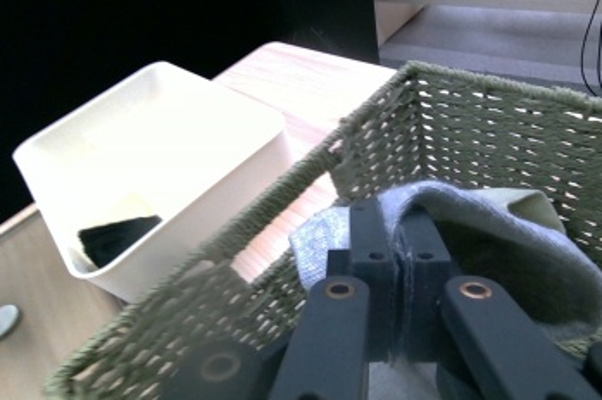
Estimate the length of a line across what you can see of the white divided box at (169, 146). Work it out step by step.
Real span ≈ 20.2 cm
Edge pixels: (56, 241), (235, 93)
Apparent span = √((235 − 56)² + (241 − 93)²) = 232 px
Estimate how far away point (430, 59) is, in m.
1.702
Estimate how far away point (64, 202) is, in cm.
38.1
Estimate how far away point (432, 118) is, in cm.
26.9
